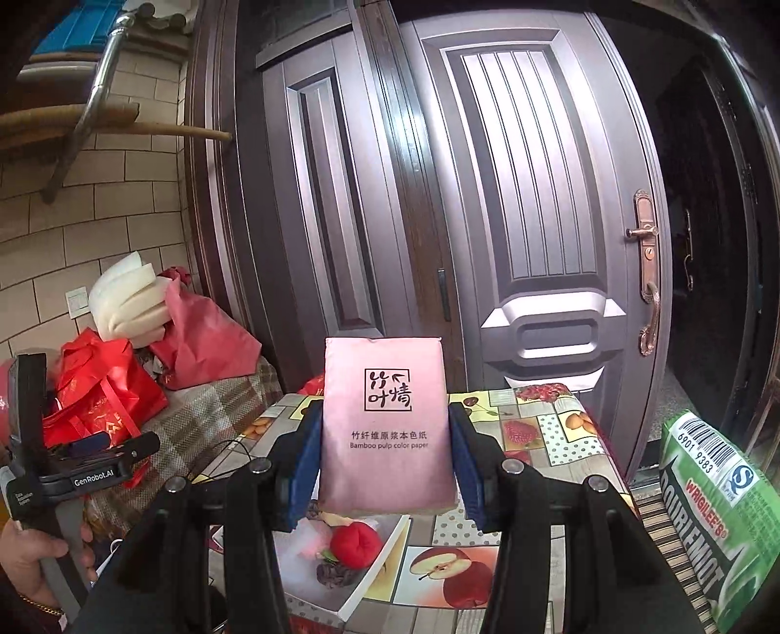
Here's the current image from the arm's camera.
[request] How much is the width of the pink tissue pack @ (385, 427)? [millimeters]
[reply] 47 millimeters.
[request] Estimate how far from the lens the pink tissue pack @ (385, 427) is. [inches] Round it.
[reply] 4 inches.
